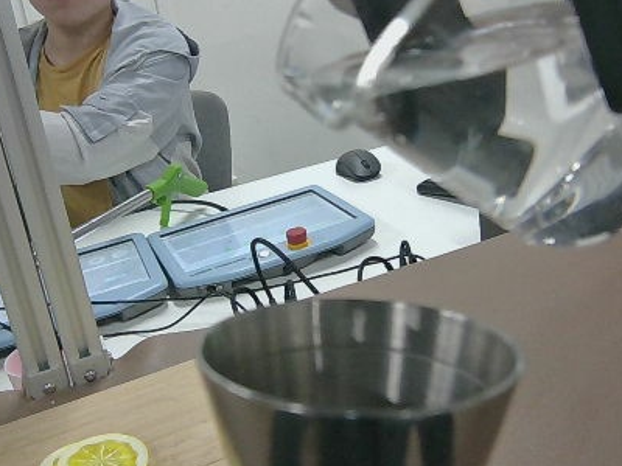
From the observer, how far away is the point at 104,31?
4.090 feet

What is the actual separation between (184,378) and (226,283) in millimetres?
385

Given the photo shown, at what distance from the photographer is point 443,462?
0.217 metres

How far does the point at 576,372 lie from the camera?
529 mm

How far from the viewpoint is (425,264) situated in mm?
717

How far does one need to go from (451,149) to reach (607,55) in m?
0.041

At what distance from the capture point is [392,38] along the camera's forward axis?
166 millimetres

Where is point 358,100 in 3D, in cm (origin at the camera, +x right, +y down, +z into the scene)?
(1.1, -3.2, 17.3)

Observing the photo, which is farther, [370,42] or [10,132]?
[10,132]

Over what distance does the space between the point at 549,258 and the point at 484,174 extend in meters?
0.544

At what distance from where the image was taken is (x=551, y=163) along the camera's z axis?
178mm

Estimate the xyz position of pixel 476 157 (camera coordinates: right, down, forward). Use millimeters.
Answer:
(41, -19, 179)

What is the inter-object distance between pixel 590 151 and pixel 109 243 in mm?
975

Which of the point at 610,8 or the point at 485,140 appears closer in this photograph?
the point at 610,8

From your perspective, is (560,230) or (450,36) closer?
(450,36)

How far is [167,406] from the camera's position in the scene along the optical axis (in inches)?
20.66

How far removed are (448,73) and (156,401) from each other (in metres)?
0.423

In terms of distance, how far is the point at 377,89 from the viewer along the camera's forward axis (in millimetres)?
170

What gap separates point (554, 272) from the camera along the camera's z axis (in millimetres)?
670

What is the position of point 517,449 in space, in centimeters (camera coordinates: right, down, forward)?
(12.8, 13.5, 46.3)

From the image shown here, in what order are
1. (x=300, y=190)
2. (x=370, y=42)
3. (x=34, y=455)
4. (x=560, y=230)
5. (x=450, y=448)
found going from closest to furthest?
(x=370, y=42) < (x=560, y=230) < (x=450, y=448) < (x=34, y=455) < (x=300, y=190)

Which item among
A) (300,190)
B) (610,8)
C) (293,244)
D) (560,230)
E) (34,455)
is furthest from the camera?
(300,190)

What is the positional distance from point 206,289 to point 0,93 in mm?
473
